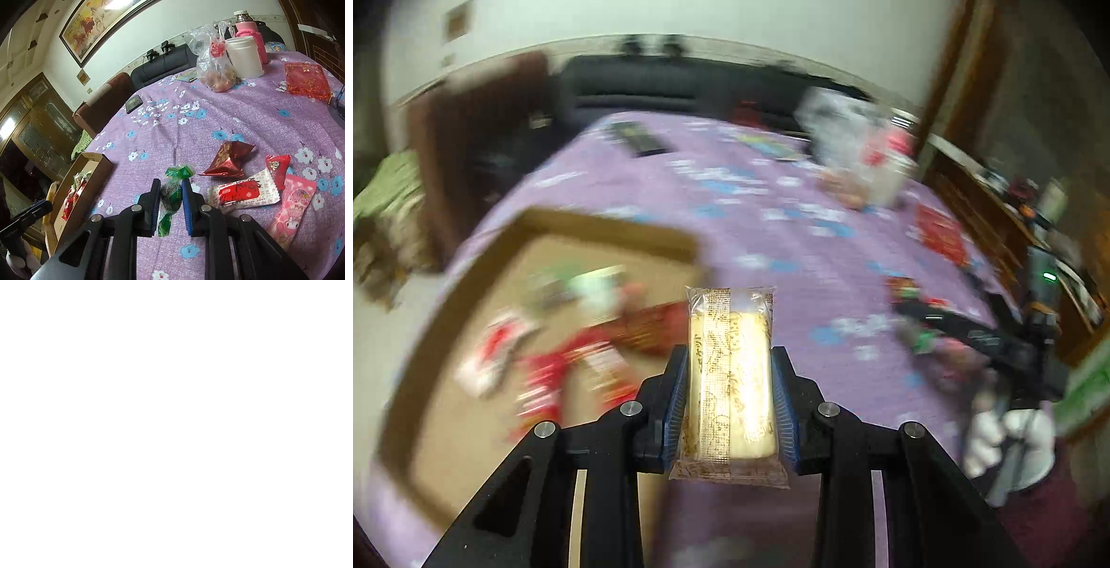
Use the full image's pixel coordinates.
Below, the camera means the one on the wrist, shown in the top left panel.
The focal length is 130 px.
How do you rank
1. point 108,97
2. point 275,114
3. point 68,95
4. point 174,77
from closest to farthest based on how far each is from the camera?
point 275,114 → point 174,77 → point 108,97 → point 68,95

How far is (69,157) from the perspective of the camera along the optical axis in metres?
2.500

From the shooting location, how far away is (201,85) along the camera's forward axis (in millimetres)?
341

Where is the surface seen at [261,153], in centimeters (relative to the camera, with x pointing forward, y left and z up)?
(13.6, -11.3, -0.6)

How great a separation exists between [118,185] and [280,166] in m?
0.258

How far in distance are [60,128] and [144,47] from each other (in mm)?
2605

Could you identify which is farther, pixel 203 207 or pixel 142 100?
pixel 142 100

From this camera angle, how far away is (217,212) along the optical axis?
0.235 ft

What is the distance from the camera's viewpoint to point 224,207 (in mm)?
117

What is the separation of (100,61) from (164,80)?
1.820 meters

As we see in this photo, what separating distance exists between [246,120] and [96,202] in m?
0.323

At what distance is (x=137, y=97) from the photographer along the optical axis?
1.875 feet

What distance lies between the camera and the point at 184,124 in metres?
0.254

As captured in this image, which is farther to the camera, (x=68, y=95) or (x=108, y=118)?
(x=68, y=95)

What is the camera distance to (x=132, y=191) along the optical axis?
0.206 m

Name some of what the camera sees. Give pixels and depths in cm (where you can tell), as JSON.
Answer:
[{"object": "pink packet", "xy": [296, 204]}, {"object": "green-wrapped candy", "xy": [172, 193], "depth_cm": 11.0}, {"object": "small red packet", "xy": [277, 168], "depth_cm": 10.0}, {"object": "dark red foil pouch", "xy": [229, 159], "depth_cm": 13.0}, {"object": "black sofa", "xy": [164, 62], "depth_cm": 122.2}, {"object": "pink flask", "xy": [252, 32]}]

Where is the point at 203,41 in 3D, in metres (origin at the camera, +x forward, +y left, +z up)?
(0.245, -0.085, 0.270)

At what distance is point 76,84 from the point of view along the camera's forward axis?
6.563 feet
